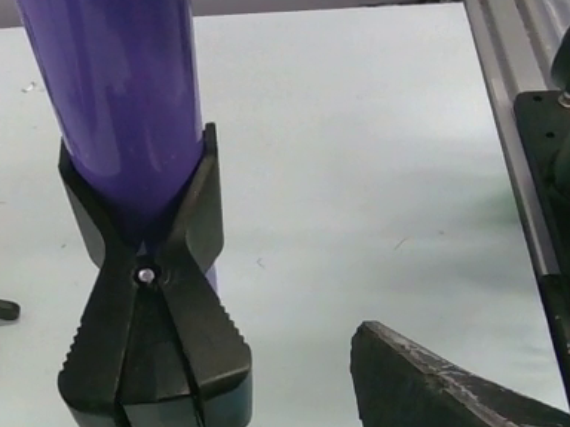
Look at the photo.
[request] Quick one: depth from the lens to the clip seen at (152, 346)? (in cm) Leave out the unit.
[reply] 12.8
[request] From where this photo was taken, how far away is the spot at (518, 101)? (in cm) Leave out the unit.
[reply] 52.9
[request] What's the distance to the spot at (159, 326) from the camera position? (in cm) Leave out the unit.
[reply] 13.1
